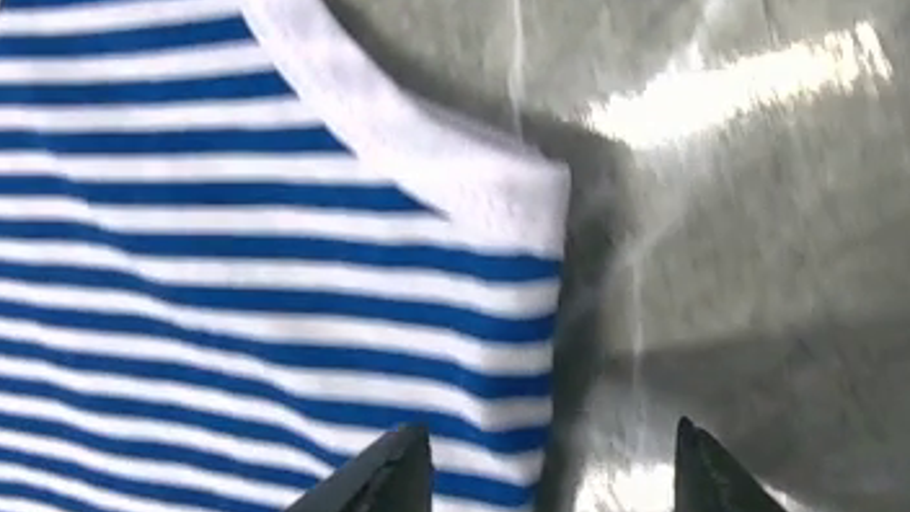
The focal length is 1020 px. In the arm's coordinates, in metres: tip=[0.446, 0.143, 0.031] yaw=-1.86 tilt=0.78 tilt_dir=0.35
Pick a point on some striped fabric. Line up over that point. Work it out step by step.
Striped fabric: pixel (107, 303)
Spot straight below the gripper: (605, 416)
Error right in the image ≈ -0.120 m
Error up in the image ≈ 0.004 m
Image right, in the arm's axes = (cos(yaw), sin(yaw)) = (cos(-1.86), sin(-1.86)) = (-0.285, -0.958)
Image up, in the arm's axes = (-sin(yaw), cos(yaw)) = (0.958, -0.285)
Move = error right * image right + error up * image up = -0.120 * (-0.285, -0.958) + 0.004 * (0.958, -0.285) = (0.038, 0.114) m
New position = tip + move = (0.446, 0.143) + (0.038, 0.114) = (0.484, 0.257) m
Distance to move = sqrt(0.038^2 + 0.114^2) = 0.120 m
Lined up already (within 0.02 m)? 0.120 >= 0.02, so no
